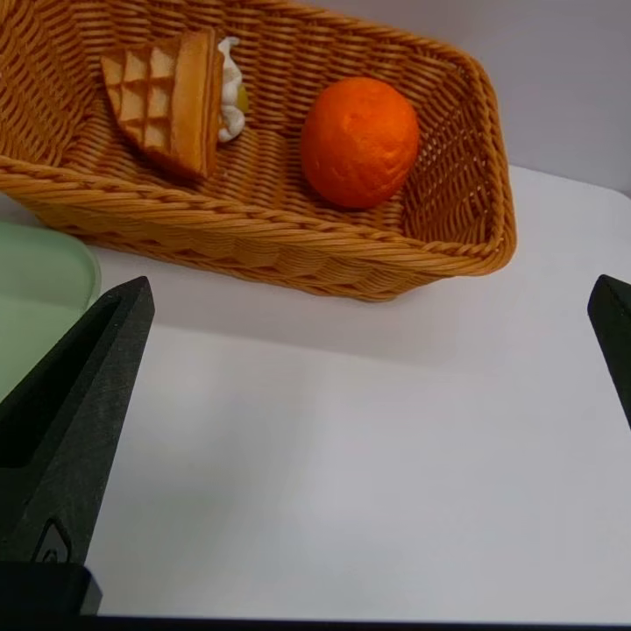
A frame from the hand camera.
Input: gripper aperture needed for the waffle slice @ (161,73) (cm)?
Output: Roughly 6.3 cm.
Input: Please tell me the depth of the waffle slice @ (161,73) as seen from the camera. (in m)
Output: Maybe 0.333 m.
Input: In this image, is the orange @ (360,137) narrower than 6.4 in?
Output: yes
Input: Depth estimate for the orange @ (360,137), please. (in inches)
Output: It's roughly 13.0 in from the lens.
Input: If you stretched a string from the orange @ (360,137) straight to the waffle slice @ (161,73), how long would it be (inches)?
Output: It's about 4.8 in.
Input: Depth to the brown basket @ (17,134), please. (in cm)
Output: Around 31.2 cm.
